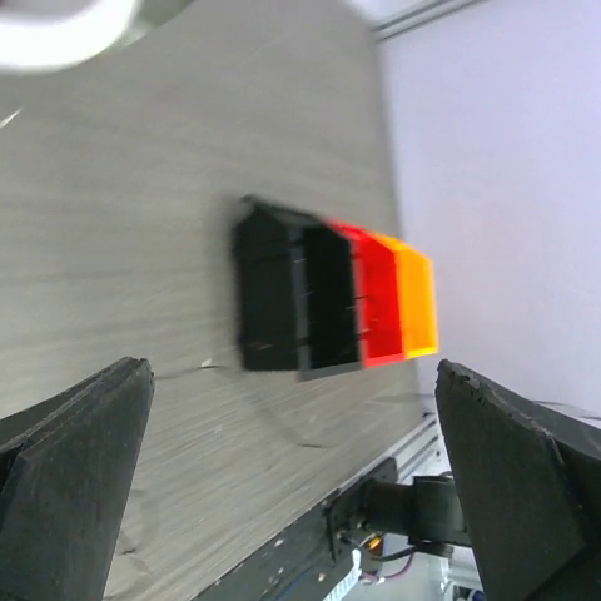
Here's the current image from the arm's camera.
How far ahead along the tool axis is the black bin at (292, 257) from the TCP? Answer: 232 mm.
